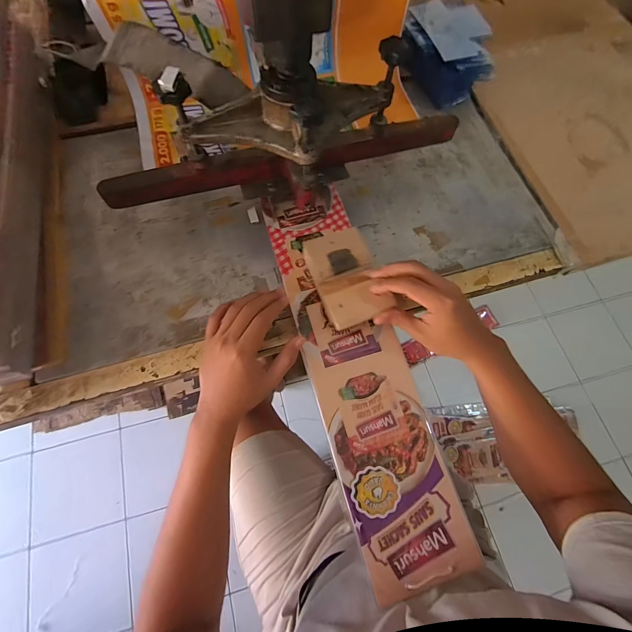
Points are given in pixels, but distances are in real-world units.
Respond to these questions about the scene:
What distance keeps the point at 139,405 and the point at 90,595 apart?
62.5cm

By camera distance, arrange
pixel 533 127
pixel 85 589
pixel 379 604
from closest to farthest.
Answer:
pixel 379 604
pixel 533 127
pixel 85 589

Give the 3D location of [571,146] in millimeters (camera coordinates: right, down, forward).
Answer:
(459, -305, 583)

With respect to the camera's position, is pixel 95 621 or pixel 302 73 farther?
pixel 95 621

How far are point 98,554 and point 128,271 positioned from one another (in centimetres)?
121.5

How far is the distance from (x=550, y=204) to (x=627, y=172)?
0.17 meters

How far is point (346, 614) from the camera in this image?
0.35 metres

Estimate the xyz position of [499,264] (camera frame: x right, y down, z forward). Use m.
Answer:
(0.276, -0.078, 0.488)

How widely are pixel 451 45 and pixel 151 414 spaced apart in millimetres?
1408

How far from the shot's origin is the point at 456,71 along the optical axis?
22.30 inches

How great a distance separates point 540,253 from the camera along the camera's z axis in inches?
19.57

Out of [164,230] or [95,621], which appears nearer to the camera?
[164,230]

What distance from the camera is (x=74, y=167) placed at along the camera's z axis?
0.52 metres

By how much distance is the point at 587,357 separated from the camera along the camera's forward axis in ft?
5.18

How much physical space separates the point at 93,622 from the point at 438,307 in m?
1.55

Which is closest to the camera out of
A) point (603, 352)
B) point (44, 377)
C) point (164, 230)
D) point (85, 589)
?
point (44, 377)

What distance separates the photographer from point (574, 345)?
159.6cm

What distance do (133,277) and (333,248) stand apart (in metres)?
0.28

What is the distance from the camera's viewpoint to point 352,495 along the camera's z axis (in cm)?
37.3

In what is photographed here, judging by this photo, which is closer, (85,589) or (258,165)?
(258,165)

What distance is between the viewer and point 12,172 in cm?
44.2

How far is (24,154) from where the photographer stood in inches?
18.50

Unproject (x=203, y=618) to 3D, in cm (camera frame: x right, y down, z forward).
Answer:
(-12.3, 33.3, 35.6)
